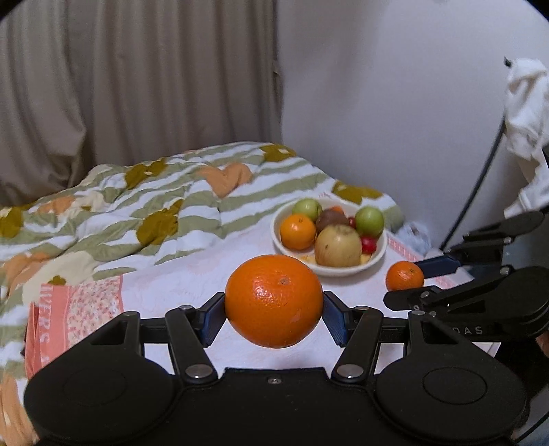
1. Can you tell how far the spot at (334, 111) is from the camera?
105.7 centimetres
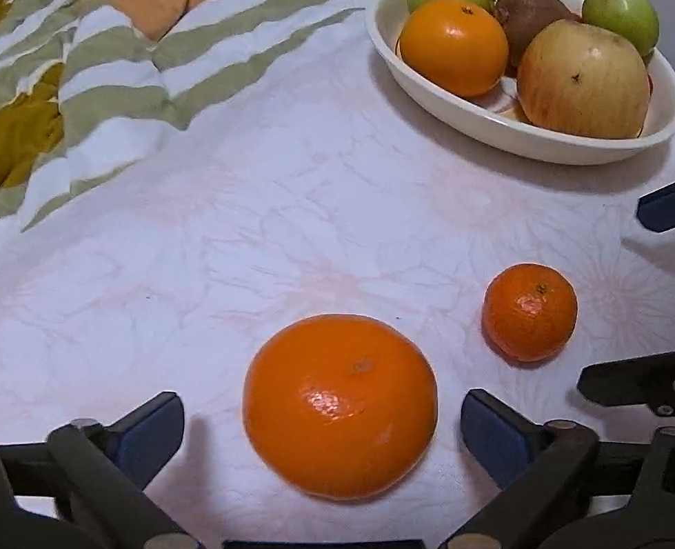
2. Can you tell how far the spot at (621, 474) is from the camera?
8.7 centimetres
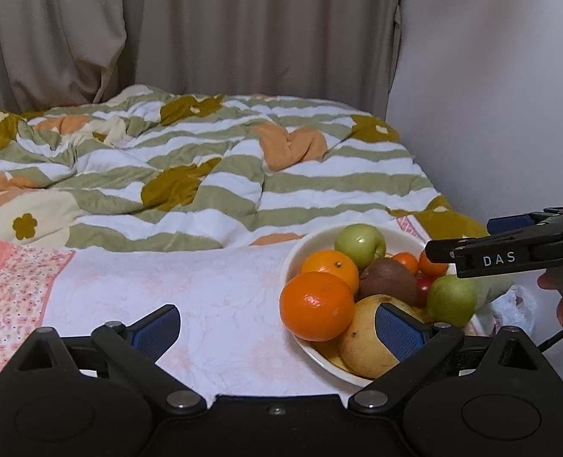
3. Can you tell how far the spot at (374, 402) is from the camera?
5.9 centimetres
